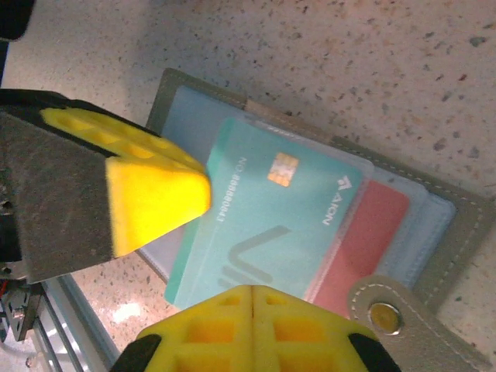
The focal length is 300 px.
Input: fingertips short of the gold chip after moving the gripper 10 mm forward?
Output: Yes
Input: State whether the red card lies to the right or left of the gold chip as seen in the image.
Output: right
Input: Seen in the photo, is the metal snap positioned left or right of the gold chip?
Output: right
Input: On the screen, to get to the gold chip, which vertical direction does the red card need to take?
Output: up
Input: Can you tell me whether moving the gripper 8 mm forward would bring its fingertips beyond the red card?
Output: No
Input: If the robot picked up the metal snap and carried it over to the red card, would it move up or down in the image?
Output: up
